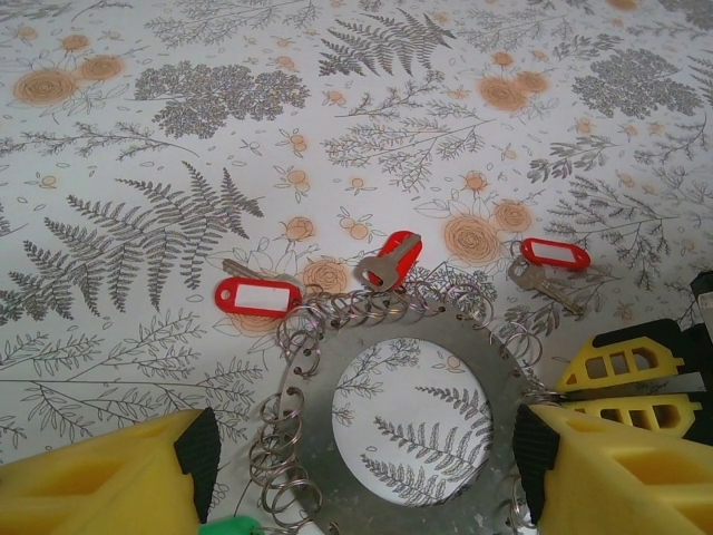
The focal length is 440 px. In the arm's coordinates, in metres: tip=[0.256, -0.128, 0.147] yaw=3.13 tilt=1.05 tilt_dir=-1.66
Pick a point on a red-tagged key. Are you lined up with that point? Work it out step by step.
Red-tagged key: at (238, 294)
Where the gripper would land, going straight down: (327, 496)
Gap right in the picture: about -0.055 m
Gap up in the picture: about 0.102 m
Picture right, in the arm's axes = (cos(yaw), sin(yaw)) = (cos(3.13), sin(3.13)) = (-1.000, 0.012)
Picture up, in the arm's axes = (-sin(yaw), cos(yaw)) = (-0.012, -1.000)
Move = gap right * picture right + gap up * picture up = -0.055 * (-1.000, 0.012) + 0.102 * (-0.012, -1.000) = (0.054, -0.103) m
New position = tip + move = (0.256, -0.128) + (0.054, -0.103) = (0.310, -0.231) m
Length of the move = sqrt(0.054^2 + (-0.103)^2) = 0.116 m
Lined up (within 0.02 m)? 0.116 >= 0.02, so no
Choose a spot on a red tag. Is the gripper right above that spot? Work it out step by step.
Red tag: at (394, 240)
Where the gripper would land, going straight down: (327, 496)
Gap right in the picture: about 0.037 m
Gap up in the picture: about 0.150 m
Picture right, in the arm's axes = (cos(yaw), sin(yaw)) = (cos(3.13), sin(3.13)) = (-1.000, 0.012)
Picture up, in the arm's axes = (-sin(yaw), cos(yaw)) = (-0.012, -1.000)
Move = gap right * picture right + gap up * picture up = 0.037 * (-1.000, 0.012) + 0.150 * (-0.012, -1.000) = (-0.039, -0.150) m
New position = tip + move = (0.256, -0.128) + (-0.039, -0.150) = (0.217, -0.278) m
Length of the move = sqrt((-0.039)^2 + (-0.150)^2) = 0.155 m
Lined up (within 0.02 m)? 0.155 >= 0.02, so no
